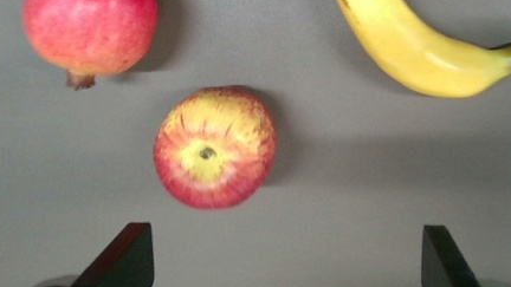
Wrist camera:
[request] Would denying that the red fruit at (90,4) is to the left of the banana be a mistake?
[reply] Yes.
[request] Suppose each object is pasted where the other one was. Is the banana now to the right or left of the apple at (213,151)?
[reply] Left.
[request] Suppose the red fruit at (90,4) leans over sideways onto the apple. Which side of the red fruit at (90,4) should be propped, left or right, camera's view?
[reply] Right.
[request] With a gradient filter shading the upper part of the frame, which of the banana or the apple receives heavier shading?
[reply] The banana.
